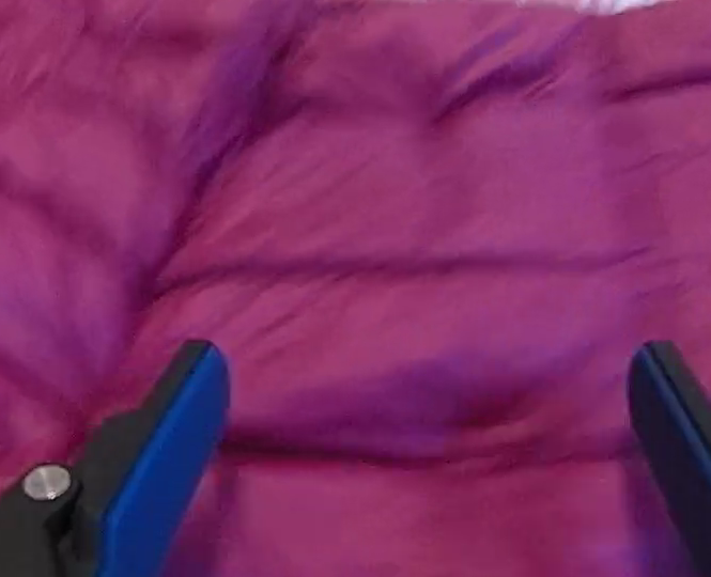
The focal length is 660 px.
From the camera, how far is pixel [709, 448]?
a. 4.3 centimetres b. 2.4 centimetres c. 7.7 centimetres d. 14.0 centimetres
c
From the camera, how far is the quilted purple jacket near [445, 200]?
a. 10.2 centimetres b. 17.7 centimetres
b
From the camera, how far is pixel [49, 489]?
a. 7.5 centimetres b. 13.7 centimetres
a
